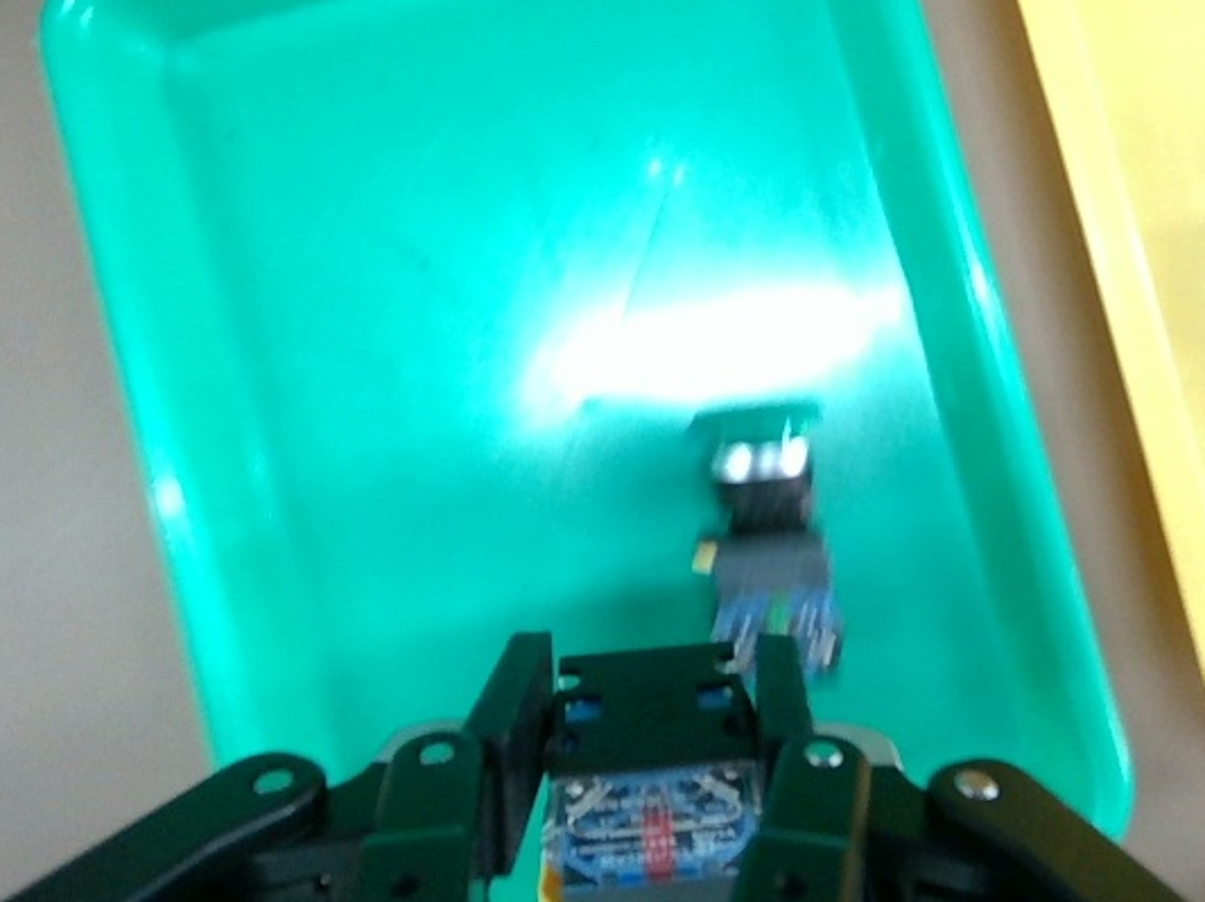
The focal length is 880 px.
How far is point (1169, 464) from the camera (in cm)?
24.9
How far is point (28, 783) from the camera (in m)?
0.27
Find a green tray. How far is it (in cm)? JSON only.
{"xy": [496, 161], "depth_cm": 27.9}
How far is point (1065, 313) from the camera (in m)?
0.28
